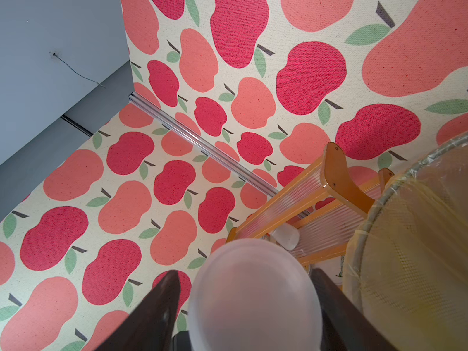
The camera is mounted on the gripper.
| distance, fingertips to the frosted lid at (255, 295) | 2cm. |
